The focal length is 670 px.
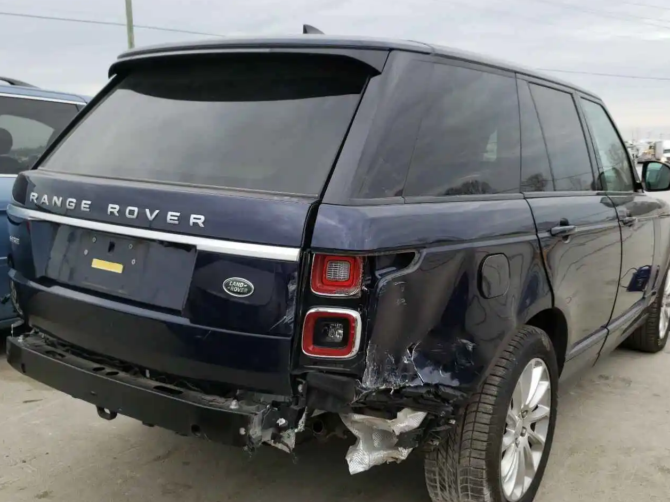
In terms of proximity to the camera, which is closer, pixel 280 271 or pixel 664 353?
pixel 280 271

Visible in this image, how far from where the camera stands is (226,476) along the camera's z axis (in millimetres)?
3217

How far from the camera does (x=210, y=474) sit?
10.6 feet

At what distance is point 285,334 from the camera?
2110 mm

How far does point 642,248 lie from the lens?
433 cm

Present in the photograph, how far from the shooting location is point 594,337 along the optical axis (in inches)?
144

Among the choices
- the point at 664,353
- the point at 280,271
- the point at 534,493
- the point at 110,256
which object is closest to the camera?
the point at 280,271

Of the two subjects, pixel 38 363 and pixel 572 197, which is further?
pixel 572 197

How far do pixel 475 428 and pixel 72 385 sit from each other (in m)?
1.54

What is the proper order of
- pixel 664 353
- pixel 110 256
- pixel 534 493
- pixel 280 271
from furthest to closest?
1. pixel 664 353
2. pixel 534 493
3. pixel 110 256
4. pixel 280 271

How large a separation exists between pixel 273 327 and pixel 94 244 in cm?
85

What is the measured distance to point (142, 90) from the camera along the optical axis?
2.92 metres

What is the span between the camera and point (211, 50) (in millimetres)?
2668

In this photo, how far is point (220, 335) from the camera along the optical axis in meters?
2.19

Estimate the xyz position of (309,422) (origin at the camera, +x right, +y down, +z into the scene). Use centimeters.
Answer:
(-9, 59, 226)

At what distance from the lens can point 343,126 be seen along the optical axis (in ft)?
7.56

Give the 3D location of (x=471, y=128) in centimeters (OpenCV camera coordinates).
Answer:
(55, -50, 269)

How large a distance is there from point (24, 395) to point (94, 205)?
226 centimetres

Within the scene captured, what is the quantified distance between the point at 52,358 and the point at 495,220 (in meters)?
1.80

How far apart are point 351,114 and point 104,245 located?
3.36 ft

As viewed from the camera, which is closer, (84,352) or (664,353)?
(84,352)

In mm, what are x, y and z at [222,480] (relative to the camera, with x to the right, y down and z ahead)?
(-540, 1099, 3178)

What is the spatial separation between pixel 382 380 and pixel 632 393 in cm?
302
